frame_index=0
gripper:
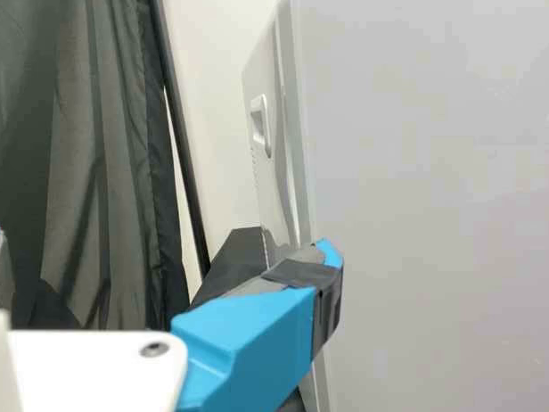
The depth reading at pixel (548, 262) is 22.7 centimetres.
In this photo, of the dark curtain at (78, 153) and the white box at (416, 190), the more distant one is the dark curtain.
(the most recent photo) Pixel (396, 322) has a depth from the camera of 23.7 centimetres.
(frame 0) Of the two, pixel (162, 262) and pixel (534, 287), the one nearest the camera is pixel (534, 287).
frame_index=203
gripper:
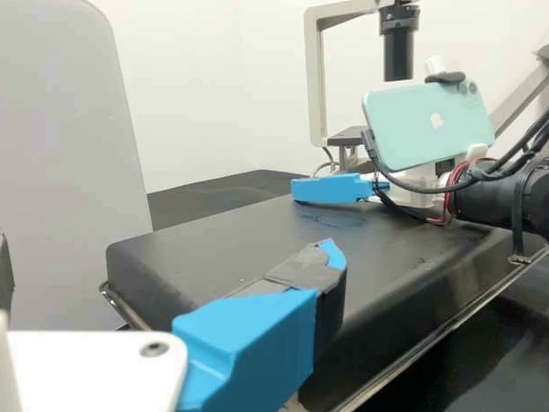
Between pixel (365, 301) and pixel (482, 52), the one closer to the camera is pixel (365, 301).
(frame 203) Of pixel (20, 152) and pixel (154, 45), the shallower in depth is pixel (20, 152).
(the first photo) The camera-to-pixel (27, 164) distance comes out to 81.9 centimetres.
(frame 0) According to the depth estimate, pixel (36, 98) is 83.4 centimetres from the camera.
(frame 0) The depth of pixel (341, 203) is 22.0 centimetres.
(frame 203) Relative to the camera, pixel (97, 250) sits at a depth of 43.5 centimetres.
